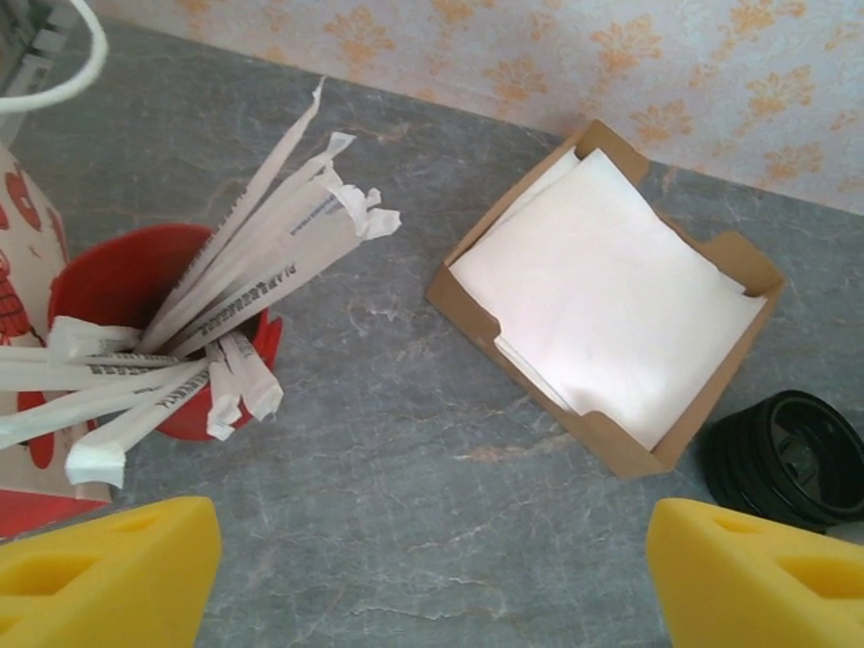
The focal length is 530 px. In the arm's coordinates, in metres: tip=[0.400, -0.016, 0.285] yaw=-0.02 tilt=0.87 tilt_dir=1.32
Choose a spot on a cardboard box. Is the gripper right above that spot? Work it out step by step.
Cardboard box: at (731, 250)
Spot straight below the gripper: (326, 538)
Offset right in the picture: about 0.319 m
Offset up in the picture: about 0.221 m
Picture right, in the arm's axes = (cos(yaw), sin(yaw)) = (cos(-0.02), sin(-0.02)) = (1.000, -0.020)
Picture up, in the arm's axes = (-sin(yaw), cos(yaw)) = (0.020, 1.000)
Move = offset right * picture right + offset up * picture up = 0.319 * (1.000, -0.020) + 0.221 * (0.020, 1.000) = (0.323, 0.215) m
Goal = tip + move = (0.400, -0.016) + (0.323, 0.215) = (0.723, 0.199) m
Length of the move = sqrt(0.323^2 + 0.215^2) = 0.388 m
Lined up (within 0.02 m)? 0.388 >= 0.02, so no
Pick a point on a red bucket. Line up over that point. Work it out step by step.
Red bucket: at (122, 280)
Spot straight below the gripper: (326, 538)
Offset right in the picture: about -0.123 m
Offset up in the picture: about 0.129 m
Picture right, in the arm's axes = (cos(yaw), sin(yaw)) = (cos(-0.02), sin(-0.02)) = (1.000, -0.020)
Picture up, in the arm's axes = (-sin(yaw), cos(yaw)) = (0.020, 1.000)
Move = offset right * picture right + offset up * picture up = -0.123 * (1.000, -0.020) + 0.129 * (0.020, 1.000) = (-0.120, 0.131) m
Goal = tip + move = (0.400, -0.016) + (-0.120, 0.131) = (0.280, 0.115) m
Length of the move = sqrt((-0.120)^2 + 0.131^2) = 0.178 m
Already lined up (within 0.02 m)? 0.178 >= 0.02, so no
